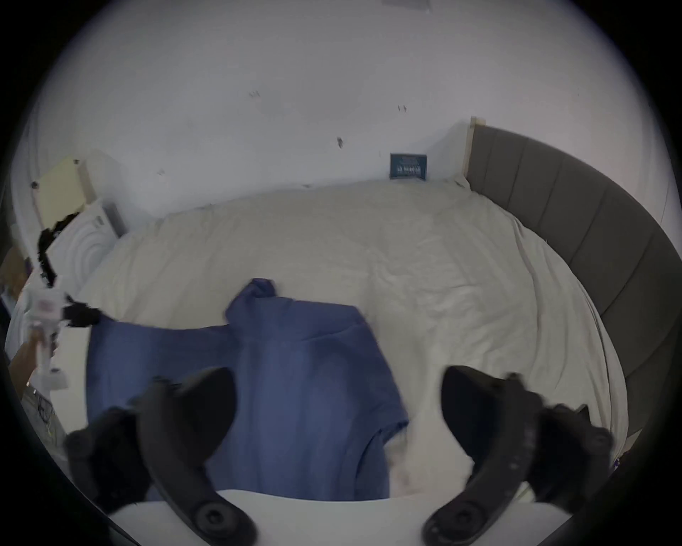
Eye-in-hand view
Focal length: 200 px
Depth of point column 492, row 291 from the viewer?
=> I'd estimate 31.5 centimeters.
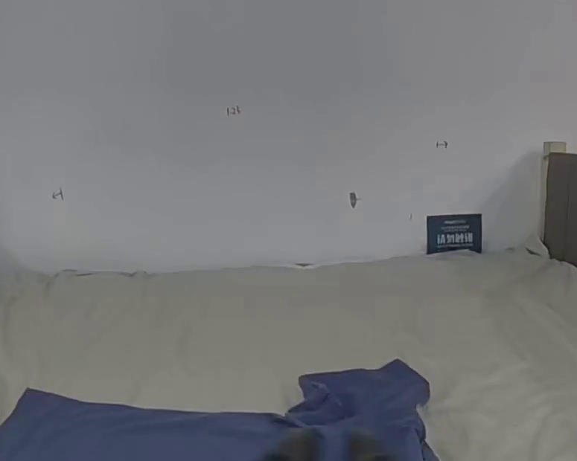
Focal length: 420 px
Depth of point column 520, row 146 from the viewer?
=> I'd estimate 115.1 centimeters.
